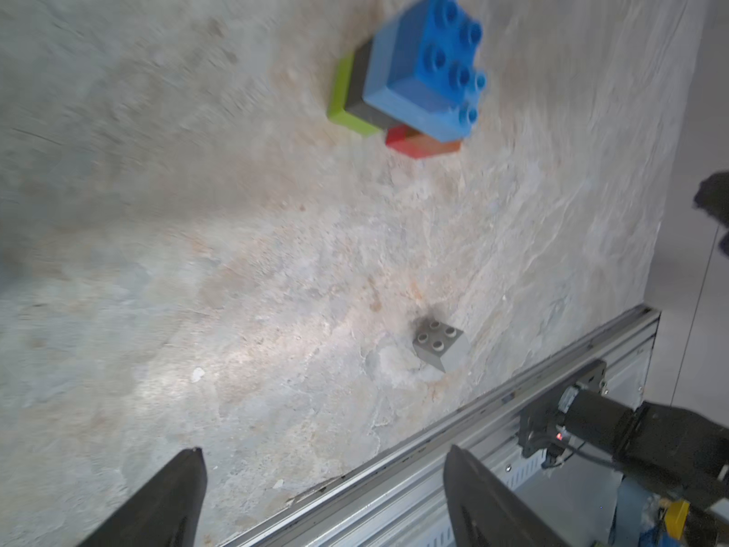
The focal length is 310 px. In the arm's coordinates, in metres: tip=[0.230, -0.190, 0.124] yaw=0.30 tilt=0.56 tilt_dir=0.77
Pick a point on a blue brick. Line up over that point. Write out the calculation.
Blue brick: at (437, 37)
Where the gripper would land: (238, 337)
Offset right in the image ≈ 0.073 m
Offset up in the image ≈ 0.137 m
Image right, in the arm's axes = (cos(yaw), sin(yaw)) = (cos(0.30), sin(0.30)) = (0.955, 0.296)
Image up, in the arm's axes = (-sin(yaw), cos(yaw)) = (-0.296, 0.955)
Move = offset right · image right + offset up · image up = 0.073 · (0.955, 0.296) + 0.137 · (-0.296, 0.955) = (0.029, 0.152) m
Goal = tip + move = (0.230, -0.190) + (0.029, 0.152) = (0.259, -0.038) m
Length of the move = √(0.029² + 0.152²) = 0.155 m
Lined up already (within 0.02 m)? 0.155 ≥ 0.02, so no
